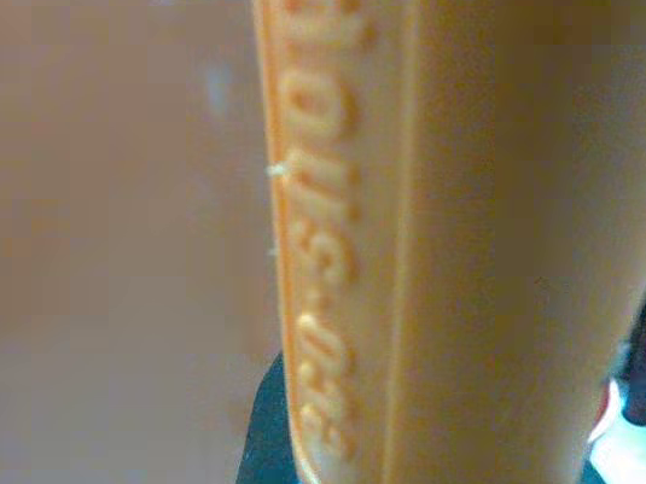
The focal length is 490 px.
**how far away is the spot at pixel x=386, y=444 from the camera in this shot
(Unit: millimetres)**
Roughly 61 millimetres.

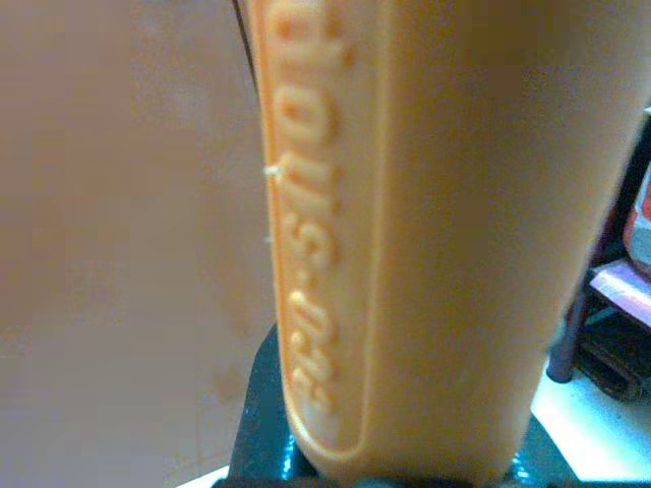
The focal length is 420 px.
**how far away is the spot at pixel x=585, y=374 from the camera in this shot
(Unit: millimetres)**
Roughly 846 millimetres.

